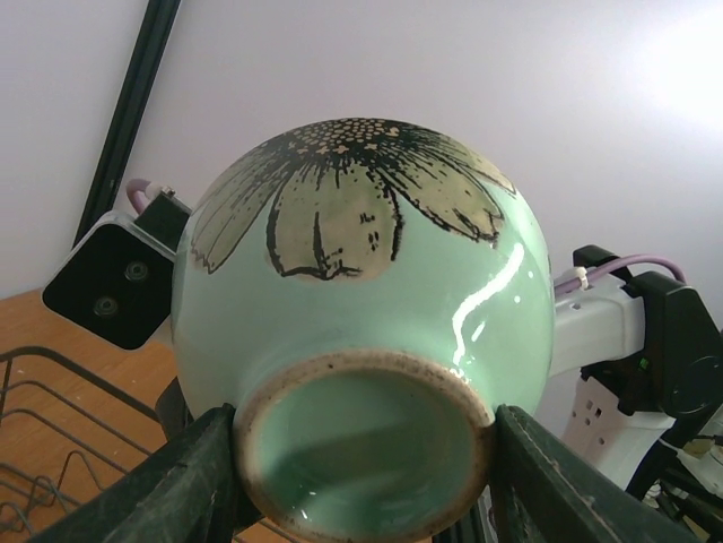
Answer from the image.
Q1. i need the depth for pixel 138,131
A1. The camera is 72.3 cm from pixel 138,131.

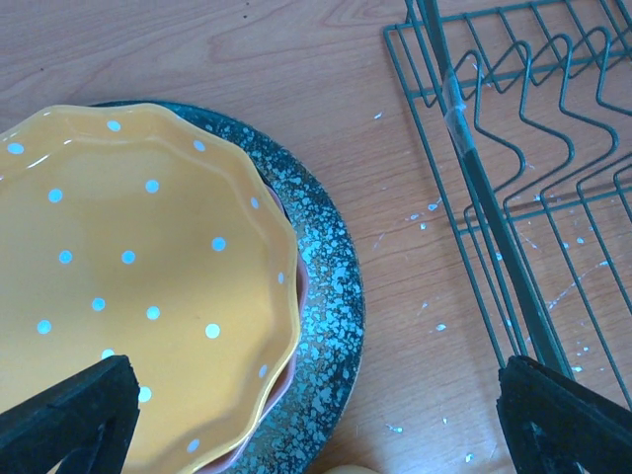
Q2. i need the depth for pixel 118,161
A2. The camera is 20.8 cm from pixel 118,161.

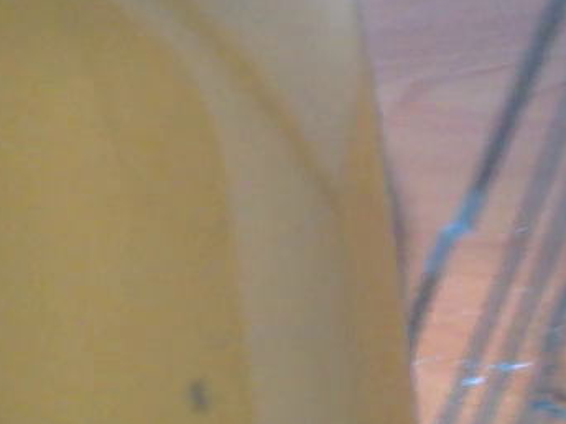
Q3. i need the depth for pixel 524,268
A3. The camera is 36.2 cm from pixel 524,268.

